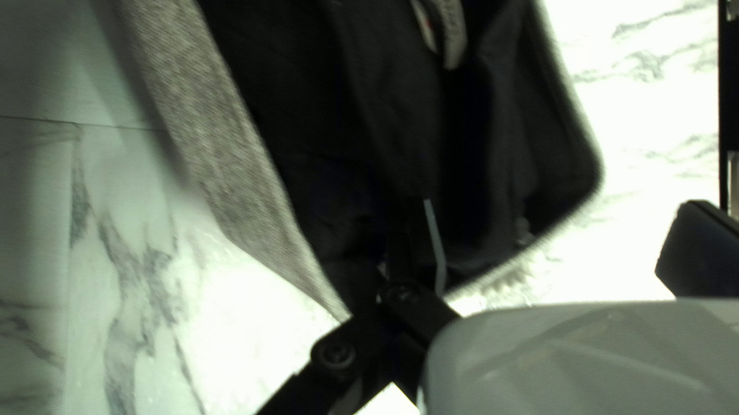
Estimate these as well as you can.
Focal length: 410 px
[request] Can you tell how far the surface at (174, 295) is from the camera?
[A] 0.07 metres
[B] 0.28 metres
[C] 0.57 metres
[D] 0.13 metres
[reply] [B]
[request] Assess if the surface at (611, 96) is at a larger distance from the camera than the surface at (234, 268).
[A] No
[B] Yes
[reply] [B]
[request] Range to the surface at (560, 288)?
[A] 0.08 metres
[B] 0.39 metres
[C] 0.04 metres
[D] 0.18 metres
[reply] [B]
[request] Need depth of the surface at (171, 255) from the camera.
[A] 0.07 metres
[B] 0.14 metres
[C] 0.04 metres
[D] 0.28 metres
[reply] [D]
